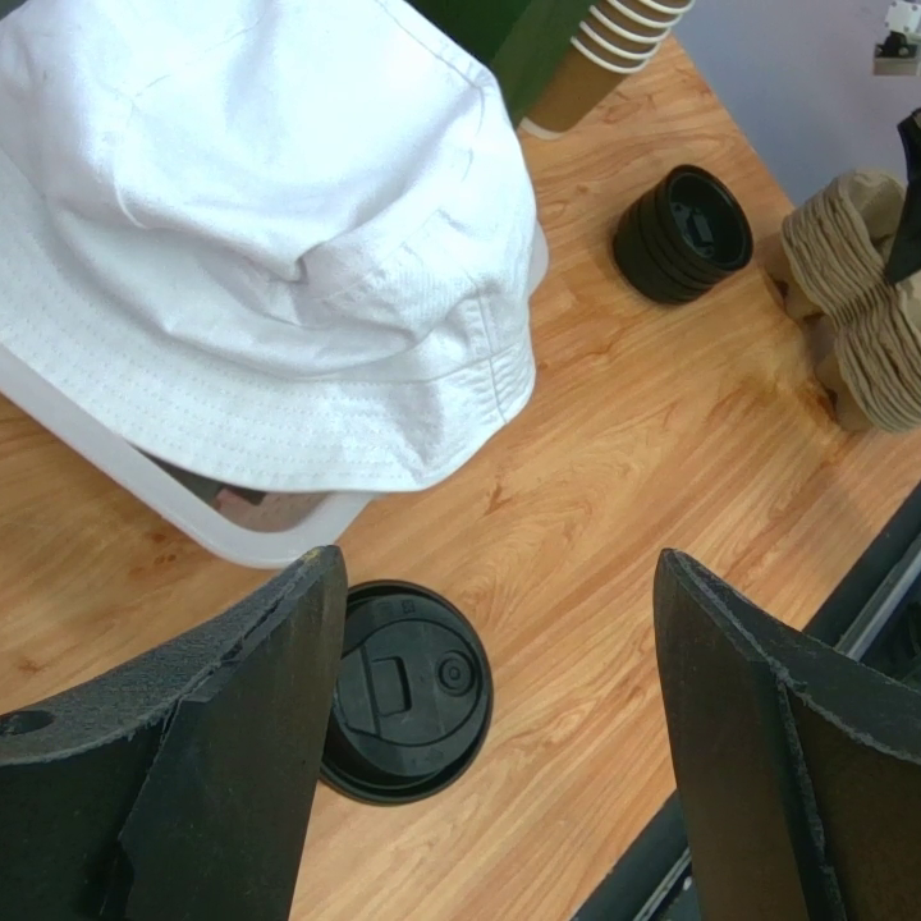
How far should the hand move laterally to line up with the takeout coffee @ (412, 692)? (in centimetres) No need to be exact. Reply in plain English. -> For the fingers to line up with the takeout coffee @ (412, 692), the hand should shift 4 cm to the left.
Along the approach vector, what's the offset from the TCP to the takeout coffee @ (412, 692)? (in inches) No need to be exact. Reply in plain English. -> Counting only the direction the gripper points, the takeout coffee @ (412, 692) is ahead of the jaw tips by 2 in.
